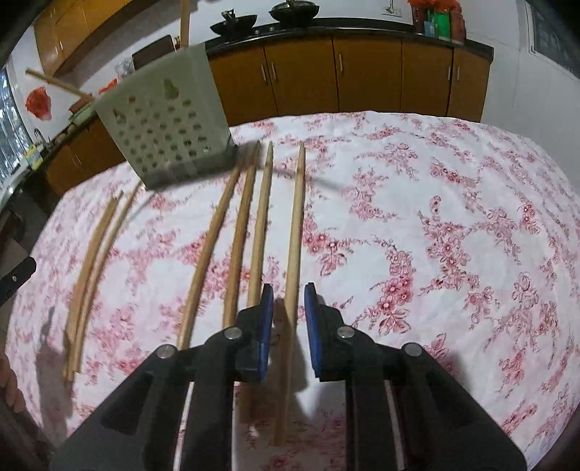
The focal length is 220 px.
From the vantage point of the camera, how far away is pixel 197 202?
0.212 m

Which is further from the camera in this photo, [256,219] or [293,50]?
[293,50]

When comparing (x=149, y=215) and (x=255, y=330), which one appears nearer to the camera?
(x=255, y=330)

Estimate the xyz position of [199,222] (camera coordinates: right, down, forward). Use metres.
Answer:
(-0.081, -0.013, 0.194)

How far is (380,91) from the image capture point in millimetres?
1076

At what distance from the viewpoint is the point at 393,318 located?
0.385ft

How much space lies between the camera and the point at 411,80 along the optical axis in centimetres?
96.7

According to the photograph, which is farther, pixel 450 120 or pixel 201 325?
pixel 450 120

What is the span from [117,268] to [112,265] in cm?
1.5

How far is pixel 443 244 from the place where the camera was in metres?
0.140

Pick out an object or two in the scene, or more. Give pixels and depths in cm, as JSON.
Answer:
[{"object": "holder", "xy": [167, 120], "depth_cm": 17.8}]

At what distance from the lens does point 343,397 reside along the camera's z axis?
95 mm

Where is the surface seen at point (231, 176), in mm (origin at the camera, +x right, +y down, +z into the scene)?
(-58, -62, 219)

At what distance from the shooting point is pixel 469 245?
0.134 m

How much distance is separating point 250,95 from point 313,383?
141.4 centimetres

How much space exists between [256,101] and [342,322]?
55.13 inches

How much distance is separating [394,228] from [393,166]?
84mm

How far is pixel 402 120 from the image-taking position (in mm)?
268
